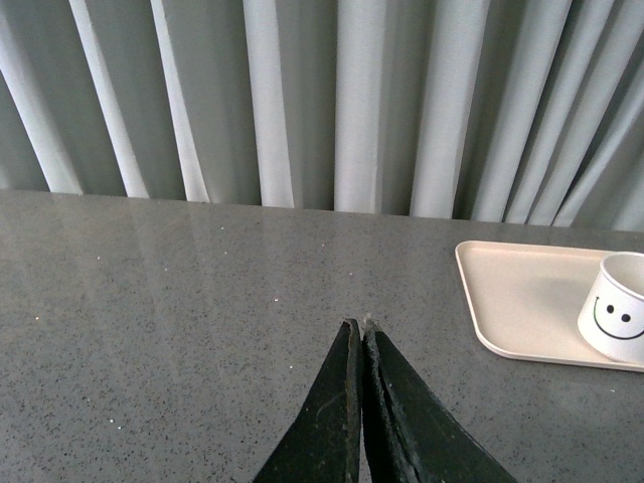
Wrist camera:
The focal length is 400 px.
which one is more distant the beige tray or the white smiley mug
The beige tray.
